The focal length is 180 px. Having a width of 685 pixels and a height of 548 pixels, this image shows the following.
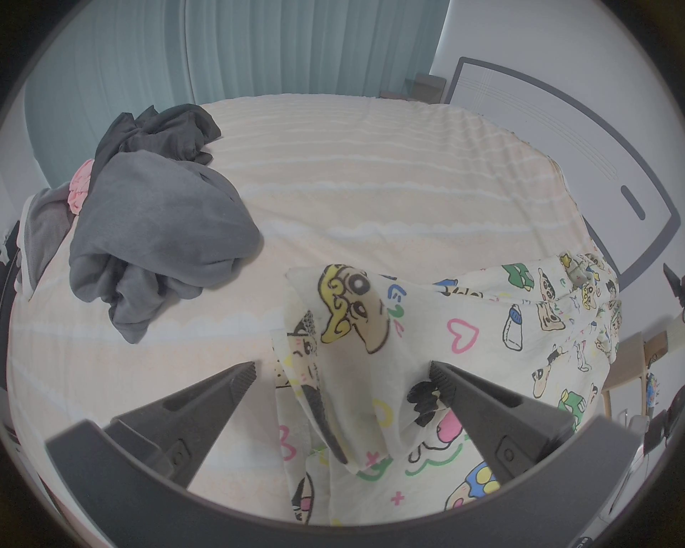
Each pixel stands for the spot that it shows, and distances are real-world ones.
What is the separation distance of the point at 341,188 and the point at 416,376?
0.191 meters

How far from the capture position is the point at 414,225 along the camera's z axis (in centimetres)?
17.6

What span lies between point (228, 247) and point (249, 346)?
0.065 metres

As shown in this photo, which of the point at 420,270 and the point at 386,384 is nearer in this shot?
the point at 386,384

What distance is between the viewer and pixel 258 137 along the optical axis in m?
0.287

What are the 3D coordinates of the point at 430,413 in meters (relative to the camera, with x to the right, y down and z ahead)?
(0.045, 0.071, 0.075)

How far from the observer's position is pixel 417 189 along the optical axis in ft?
0.713

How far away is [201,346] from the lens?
0.096m

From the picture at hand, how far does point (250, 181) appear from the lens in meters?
0.194

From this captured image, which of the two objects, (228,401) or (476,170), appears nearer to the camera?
(228,401)

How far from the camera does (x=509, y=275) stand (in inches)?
5.55

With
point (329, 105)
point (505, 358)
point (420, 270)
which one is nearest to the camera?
point (505, 358)

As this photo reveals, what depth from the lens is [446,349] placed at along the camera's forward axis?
85 mm

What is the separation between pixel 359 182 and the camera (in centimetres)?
20.8

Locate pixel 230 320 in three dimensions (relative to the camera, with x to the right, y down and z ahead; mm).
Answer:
(-73, 30, 108)

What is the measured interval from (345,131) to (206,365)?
434mm

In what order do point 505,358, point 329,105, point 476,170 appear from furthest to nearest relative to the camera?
point 329,105
point 476,170
point 505,358

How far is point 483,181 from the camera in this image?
0.286 meters

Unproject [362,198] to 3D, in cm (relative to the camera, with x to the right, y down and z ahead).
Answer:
(2.2, -8.2, 19.0)

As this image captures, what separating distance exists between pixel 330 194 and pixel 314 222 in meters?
0.048

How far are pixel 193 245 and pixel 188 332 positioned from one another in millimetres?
58

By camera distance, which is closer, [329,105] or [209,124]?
[209,124]

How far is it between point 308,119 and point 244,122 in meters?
0.166
